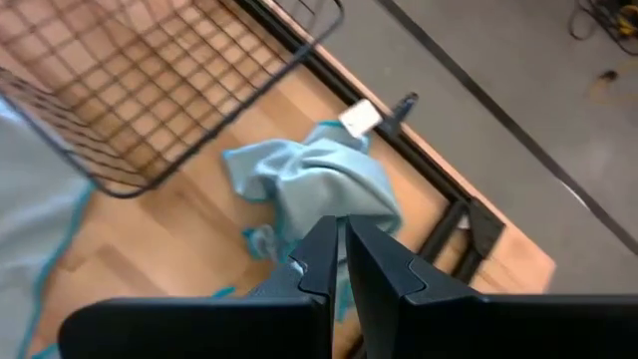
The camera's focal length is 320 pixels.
### The spot at pixel (526,172) vs the spot at pixel (431,172): is the first one nearer the camera?
no

### Given the spot at pixel (232,163) and the spot at pixel (286,268), return the one closer to the camera. Use a full sentence.
Of the spot at pixel (232,163) and the spot at pixel (286,268), nearest the camera position is the spot at pixel (286,268).

### What's the camera's distance to the spot at pixel (255,83) (metres)? Use a full sentence.
The distance from the camera to the spot at pixel (255,83) is 0.421 m.

### At what distance from the camera does the spot at pixel (21,329) appear (metres)? Use a full sentence.
The image puts the spot at pixel (21,329) at a depth of 0.301 m.

### Can you tell how far the spot at pixel (344,217) is from the camera (metres)? Use a full sentence.
The scene depth at the spot at pixel (344,217) is 0.292 m.

